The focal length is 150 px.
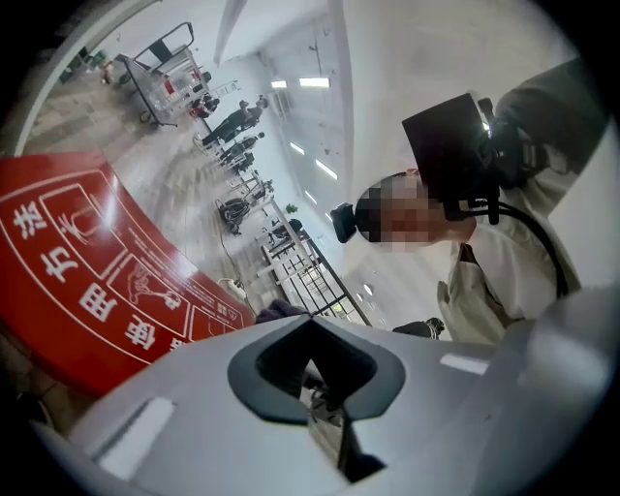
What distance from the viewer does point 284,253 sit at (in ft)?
10.373

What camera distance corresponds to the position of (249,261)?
1.986 meters

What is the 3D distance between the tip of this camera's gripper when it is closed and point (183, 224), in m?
1.323

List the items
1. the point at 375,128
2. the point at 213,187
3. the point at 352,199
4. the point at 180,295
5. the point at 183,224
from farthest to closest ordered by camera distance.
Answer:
the point at 352,199
the point at 213,187
the point at 375,128
the point at 183,224
the point at 180,295

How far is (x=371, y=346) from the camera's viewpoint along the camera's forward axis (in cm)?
6.2

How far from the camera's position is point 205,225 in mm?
1301

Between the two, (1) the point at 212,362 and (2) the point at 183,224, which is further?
(2) the point at 183,224

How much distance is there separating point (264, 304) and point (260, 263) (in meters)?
0.922

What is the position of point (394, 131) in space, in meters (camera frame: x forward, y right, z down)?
(1.927, 1.483, -1.989)

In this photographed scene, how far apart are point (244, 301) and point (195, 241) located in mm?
682

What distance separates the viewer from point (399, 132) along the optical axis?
196.9 centimetres

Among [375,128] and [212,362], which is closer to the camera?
[212,362]

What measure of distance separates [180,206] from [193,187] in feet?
1.834

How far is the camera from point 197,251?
3.173 feet

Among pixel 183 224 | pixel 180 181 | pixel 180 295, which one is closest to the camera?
pixel 180 295

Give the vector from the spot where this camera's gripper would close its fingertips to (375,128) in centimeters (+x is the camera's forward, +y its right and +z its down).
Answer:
(166.4, 101.1, -186.5)

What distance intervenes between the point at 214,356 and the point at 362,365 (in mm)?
72

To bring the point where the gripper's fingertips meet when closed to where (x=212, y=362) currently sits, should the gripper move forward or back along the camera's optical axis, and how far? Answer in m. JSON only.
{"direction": "back", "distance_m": 0.061}

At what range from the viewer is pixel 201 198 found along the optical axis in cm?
149.1

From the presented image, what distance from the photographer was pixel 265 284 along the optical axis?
6.835 feet

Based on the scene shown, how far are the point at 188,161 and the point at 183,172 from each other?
0.457 m

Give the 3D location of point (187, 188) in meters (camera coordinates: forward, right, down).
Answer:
(1.228, -1.287, -0.612)

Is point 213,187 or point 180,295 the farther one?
point 213,187

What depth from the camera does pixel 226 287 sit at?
1097 millimetres

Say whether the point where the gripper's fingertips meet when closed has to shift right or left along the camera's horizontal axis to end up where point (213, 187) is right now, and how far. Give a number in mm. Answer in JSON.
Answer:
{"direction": "left", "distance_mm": 1593}

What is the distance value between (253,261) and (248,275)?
495 mm

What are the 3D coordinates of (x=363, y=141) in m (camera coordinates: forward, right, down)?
(1.907, 0.847, -1.615)
